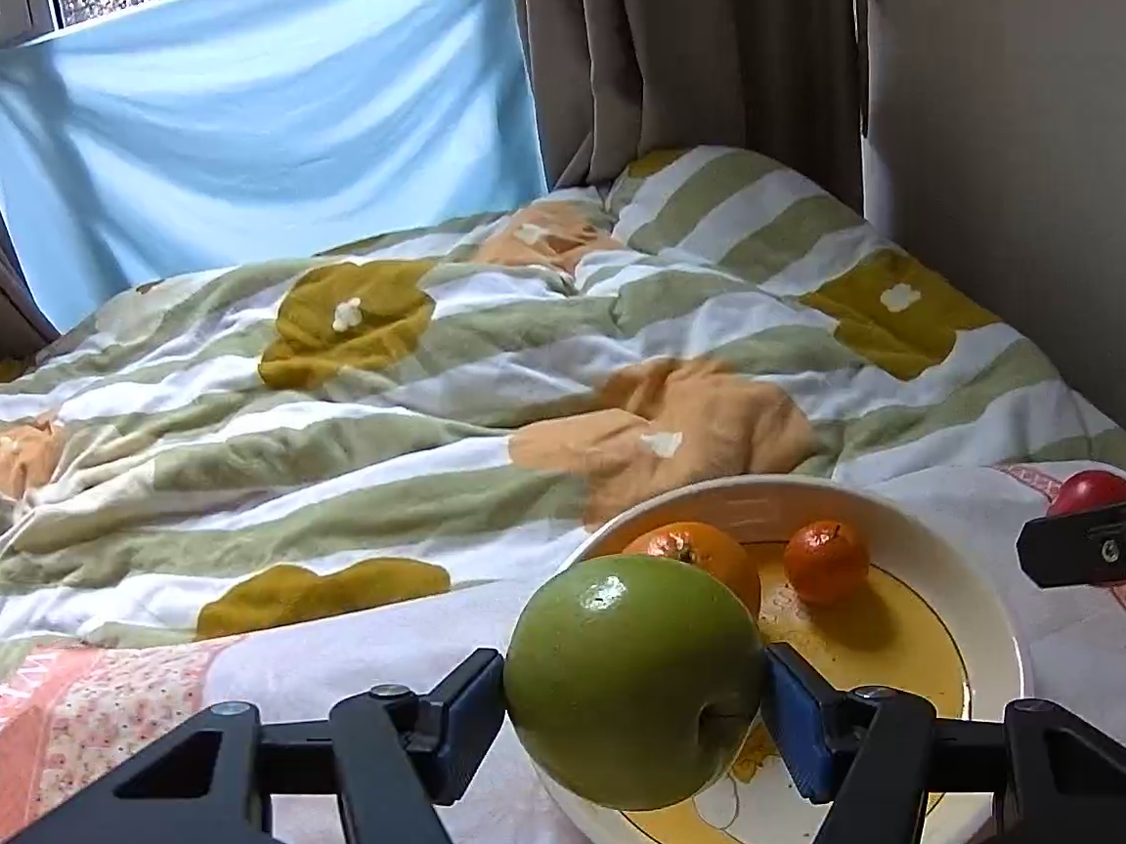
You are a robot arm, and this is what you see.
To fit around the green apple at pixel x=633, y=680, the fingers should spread 0.048 m.
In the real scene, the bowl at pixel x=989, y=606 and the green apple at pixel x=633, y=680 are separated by 0.207 m, point to point.
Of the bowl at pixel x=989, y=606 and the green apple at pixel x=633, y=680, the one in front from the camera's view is the green apple.
